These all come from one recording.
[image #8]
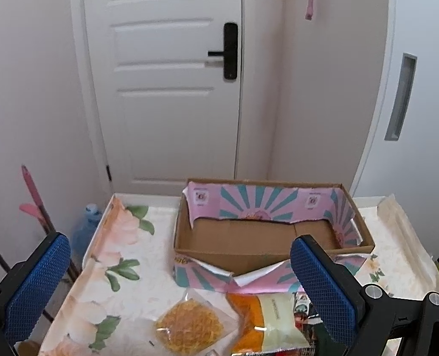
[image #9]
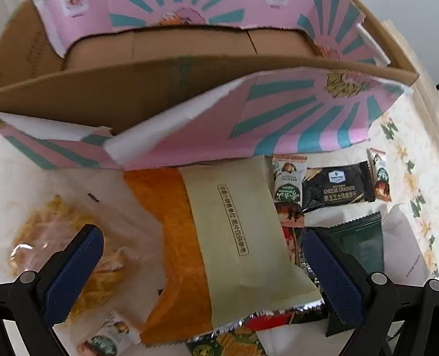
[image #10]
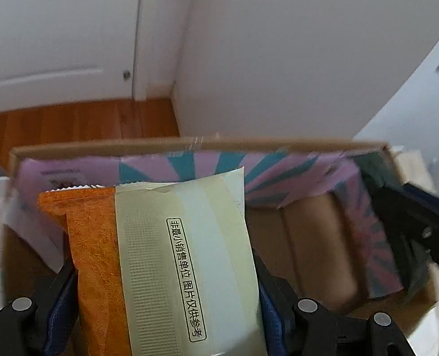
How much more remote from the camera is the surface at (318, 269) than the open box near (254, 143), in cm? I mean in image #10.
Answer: Approx. 8 cm.
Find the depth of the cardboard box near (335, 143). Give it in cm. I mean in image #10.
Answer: Approx. 21 cm.
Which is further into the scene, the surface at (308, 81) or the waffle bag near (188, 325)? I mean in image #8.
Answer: The surface at (308, 81).
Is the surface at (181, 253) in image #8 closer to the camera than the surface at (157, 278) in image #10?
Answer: No.
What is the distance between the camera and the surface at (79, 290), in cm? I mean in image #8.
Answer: Approx. 36 cm.
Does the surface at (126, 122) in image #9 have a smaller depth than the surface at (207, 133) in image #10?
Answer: Yes.
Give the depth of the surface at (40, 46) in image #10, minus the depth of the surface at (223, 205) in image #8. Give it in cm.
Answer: 28 cm.
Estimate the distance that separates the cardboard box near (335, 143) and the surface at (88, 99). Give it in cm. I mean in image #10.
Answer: Approx. 120 cm.
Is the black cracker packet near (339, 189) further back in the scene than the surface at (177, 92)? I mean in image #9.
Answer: Yes.
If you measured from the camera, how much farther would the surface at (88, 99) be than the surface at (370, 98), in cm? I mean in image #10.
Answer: Approx. 81 cm.
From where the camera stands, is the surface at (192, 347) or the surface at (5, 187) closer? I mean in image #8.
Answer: The surface at (192, 347).
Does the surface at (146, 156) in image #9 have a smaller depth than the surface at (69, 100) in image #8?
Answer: Yes.
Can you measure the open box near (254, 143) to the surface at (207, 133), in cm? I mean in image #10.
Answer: Approx. 75 cm.
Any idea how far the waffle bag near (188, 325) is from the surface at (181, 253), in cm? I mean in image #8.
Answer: Approx. 11 cm.
